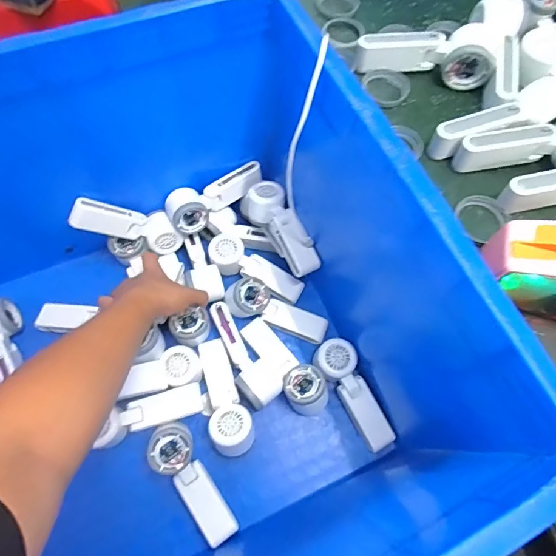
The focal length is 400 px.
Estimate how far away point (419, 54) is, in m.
0.485
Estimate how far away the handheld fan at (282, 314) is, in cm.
63.6
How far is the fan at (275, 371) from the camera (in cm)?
59.9
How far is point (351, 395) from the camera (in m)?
0.573
